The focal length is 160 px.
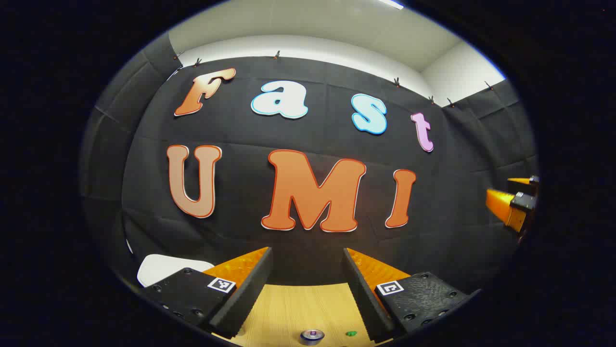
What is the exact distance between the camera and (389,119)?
0.667 meters

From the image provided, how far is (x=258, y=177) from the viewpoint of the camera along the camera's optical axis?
22.19 inches

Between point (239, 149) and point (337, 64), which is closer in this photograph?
point (239, 149)

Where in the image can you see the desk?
(293, 308)

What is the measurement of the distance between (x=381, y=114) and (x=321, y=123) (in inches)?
13.21

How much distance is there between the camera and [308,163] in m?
0.583

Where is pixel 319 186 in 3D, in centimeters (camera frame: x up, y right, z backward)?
(-5.0, 4.6, -58.3)

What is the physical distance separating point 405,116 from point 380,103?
0.174m

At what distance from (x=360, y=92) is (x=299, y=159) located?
53.6cm

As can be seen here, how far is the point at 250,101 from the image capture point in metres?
0.599

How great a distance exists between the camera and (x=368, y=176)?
619mm

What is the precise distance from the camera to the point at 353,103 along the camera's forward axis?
0.655m

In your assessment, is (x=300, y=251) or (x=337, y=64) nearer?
(x=300, y=251)

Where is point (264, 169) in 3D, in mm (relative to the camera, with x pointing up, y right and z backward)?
(21, -160, -568)

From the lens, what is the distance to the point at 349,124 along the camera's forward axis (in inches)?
25.02

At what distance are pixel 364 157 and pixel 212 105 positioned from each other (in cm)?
76.9

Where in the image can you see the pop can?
[312,335]

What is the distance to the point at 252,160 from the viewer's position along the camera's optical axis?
0.567 metres
